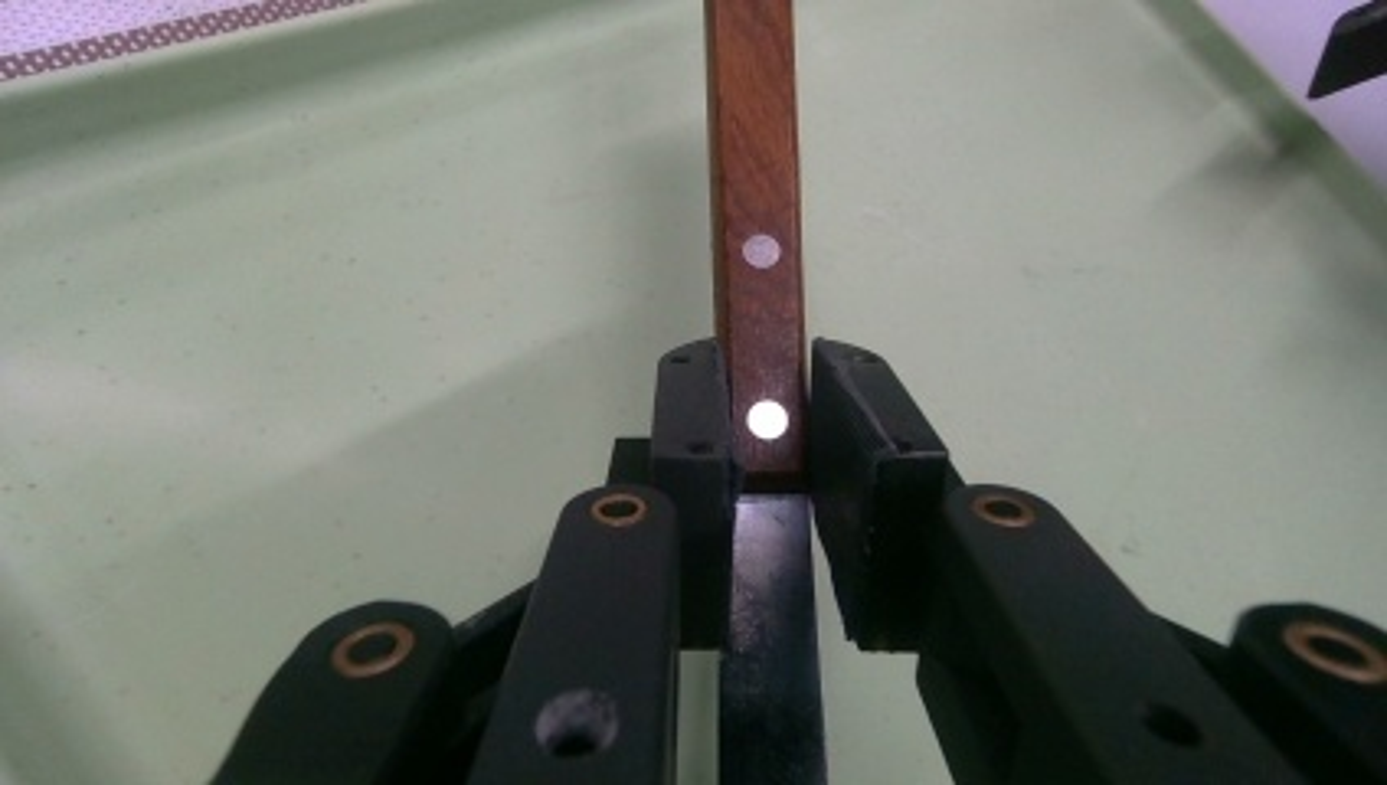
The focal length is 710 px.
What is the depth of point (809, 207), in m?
0.17
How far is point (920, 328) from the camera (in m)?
0.16
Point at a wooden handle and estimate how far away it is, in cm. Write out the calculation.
Position in the image: (754, 139)
Edges: (713, 246), (798, 243)
Apparent size = sqrt((798 - 713)^2 + (246 - 243)^2) = 85 px
Real size: about 1.2 cm
Distance = focal length * real size / apparent size = 710 * 1.2 / 85 = 10.0 cm
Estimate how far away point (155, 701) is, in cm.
8.9
